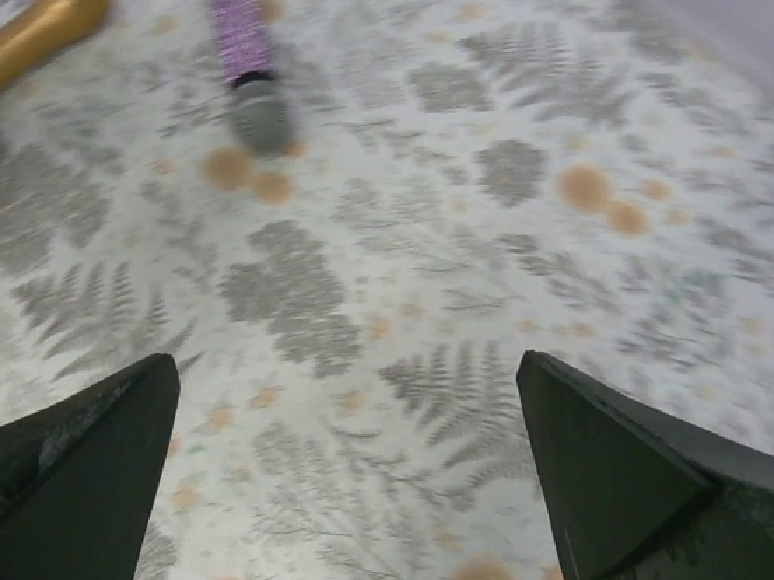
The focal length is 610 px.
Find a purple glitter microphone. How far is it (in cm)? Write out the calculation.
Pixel: (259, 118)
Opposite edges: (219, 56), (268, 44)
Apparent size = √((268 − 219)² + (56 − 44)²) = 50 px
Physical size ≈ 4.0 cm
Distance from the camera = focal length × physical size ÷ apparent size = 610 × 4.0 ÷ 50 = 48.8 cm
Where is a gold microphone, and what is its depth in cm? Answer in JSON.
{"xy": [66, 13], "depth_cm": 49.4}
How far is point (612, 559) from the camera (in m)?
0.10
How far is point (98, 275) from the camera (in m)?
0.46
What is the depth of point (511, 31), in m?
0.53
